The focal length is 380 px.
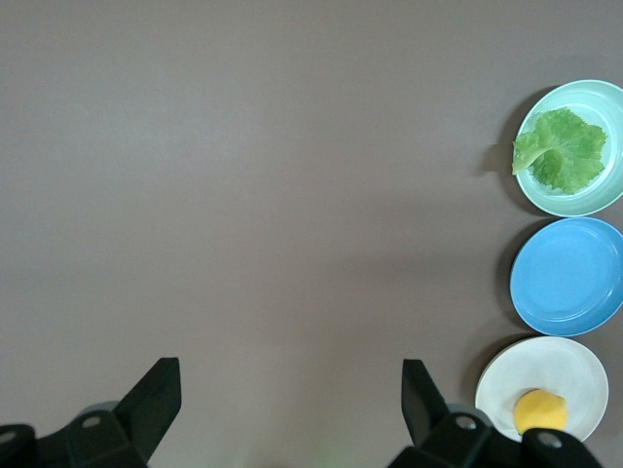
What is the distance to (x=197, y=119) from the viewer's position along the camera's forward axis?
55.5 centimetres

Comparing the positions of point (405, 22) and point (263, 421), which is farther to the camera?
point (263, 421)

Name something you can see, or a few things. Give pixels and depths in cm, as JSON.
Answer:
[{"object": "lemon", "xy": [540, 410], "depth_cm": 61.6}, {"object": "lettuce", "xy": [564, 148], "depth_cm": 55.5}]

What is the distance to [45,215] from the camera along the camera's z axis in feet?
1.888

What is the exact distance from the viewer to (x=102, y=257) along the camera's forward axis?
59.1 cm

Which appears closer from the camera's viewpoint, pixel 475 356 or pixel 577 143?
pixel 577 143

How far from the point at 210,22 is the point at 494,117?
1.437ft

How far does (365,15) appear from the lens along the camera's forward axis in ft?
1.755

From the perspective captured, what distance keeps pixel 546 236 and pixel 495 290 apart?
4.52 inches

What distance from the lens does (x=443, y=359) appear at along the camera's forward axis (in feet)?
2.106

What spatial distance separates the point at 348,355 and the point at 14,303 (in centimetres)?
54.8

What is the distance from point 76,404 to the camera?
63.7 cm

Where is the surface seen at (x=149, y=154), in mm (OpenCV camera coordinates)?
(-247, -125, 562)

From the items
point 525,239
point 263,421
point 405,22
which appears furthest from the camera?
point 263,421

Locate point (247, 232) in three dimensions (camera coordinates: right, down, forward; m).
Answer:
(-0.104, -0.009, 0.588)

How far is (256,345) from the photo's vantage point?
0.626 metres

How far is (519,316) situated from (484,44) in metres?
0.434

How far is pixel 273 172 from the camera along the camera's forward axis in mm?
572
